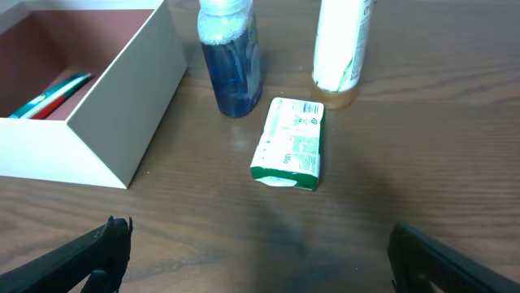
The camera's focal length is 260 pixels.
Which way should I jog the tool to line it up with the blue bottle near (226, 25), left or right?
left
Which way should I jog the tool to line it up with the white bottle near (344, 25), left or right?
right
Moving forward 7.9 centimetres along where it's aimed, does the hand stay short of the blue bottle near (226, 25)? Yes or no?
yes
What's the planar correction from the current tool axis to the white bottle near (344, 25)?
right 71 millimetres, up 71 millimetres
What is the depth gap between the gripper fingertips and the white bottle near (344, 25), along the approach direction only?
169 millimetres
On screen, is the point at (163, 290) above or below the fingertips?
below
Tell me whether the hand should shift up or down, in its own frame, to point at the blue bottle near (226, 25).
up
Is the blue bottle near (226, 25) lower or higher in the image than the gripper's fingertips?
higher
